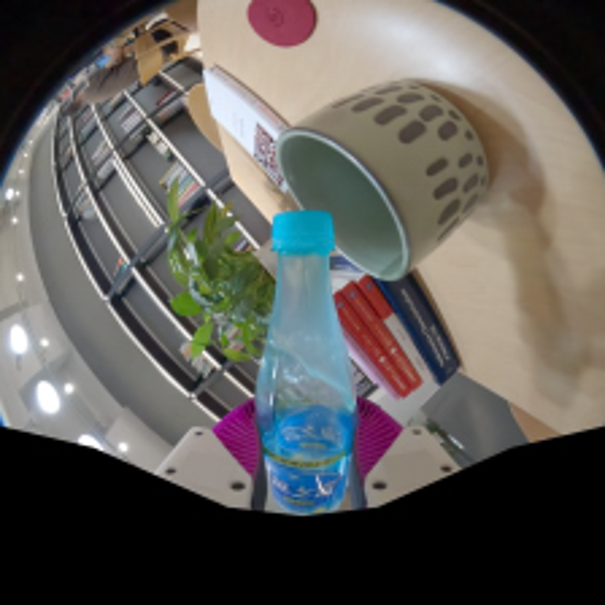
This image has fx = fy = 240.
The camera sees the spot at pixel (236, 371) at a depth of 75.2 in.
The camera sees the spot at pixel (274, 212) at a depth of 26.7 in.
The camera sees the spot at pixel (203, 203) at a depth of 65.4 in.
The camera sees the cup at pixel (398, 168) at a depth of 2.6 in.
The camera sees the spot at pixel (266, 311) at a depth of 16.8 in.
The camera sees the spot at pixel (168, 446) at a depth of 78.6 in.
